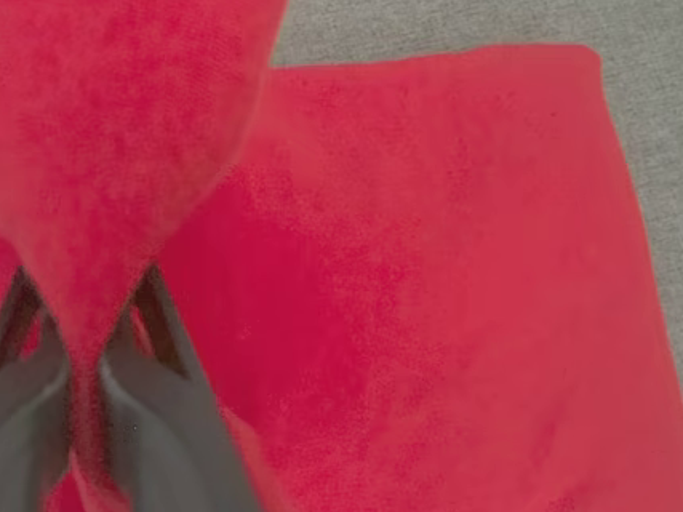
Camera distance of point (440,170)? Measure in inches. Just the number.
9.0
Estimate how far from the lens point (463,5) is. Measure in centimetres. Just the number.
26.7
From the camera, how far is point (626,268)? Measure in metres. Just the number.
0.232
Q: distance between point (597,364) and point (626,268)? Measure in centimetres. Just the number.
2.7
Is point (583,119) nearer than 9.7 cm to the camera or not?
Nope.
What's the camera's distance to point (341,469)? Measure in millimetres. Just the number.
207
